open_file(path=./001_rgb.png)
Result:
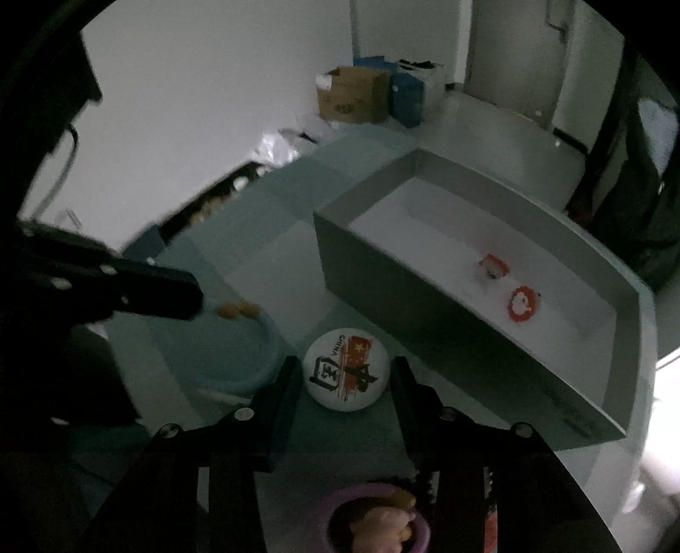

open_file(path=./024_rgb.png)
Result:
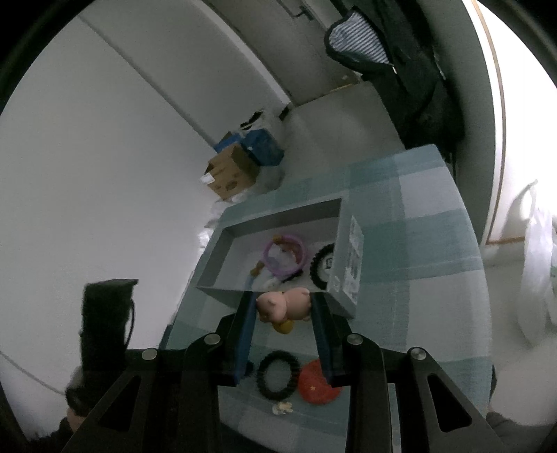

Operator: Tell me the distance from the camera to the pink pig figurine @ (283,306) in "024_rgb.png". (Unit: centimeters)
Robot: 11 centimeters.
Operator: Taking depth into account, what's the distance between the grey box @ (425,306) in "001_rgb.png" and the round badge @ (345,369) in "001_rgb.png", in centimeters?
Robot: 5 centimeters.
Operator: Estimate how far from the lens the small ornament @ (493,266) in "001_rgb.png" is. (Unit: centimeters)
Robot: 15 centimeters.
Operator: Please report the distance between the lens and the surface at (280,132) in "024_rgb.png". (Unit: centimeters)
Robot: 150 centimeters.
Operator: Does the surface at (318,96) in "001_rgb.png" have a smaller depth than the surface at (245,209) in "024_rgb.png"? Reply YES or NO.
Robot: NO.
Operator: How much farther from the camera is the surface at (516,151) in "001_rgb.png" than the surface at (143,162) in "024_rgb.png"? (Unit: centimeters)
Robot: 16 centimeters.
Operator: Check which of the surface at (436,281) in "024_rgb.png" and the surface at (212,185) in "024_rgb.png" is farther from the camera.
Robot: The surface at (212,185) in "024_rgb.png".
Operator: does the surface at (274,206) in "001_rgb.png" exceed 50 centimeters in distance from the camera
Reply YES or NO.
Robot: NO.
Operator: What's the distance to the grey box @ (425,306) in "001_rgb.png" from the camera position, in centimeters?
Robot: 10 centimeters.
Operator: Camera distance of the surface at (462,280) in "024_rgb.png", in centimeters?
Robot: 13 centimeters.
